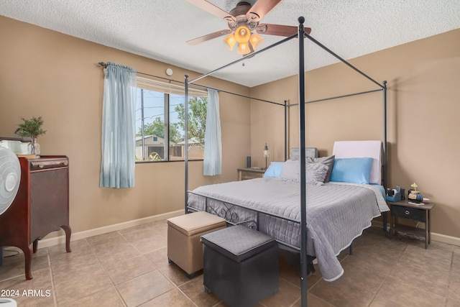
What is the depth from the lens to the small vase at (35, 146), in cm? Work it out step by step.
Edges: (35, 137), (35, 155)
Real size parallel to the image plane ~ 18.9 cm
Size in pixels = 155 - 137 = 18 px
Focal length ~ 220 px
Depth = focal length * real size / size in pixels = 220 * 18.9 / 18 = 231.0 cm
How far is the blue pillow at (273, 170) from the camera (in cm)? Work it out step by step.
Edges: (263, 176), (283, 162)
Real size parallel to the image plane ~ 41.1 cm
Size in pixels = sqrt((283 - 263)**2 + (176 - 162)**2) = 24 px
Depth = focal length * real size / size in pixels = 220 * 41.1 / 24 = 376.8 cm
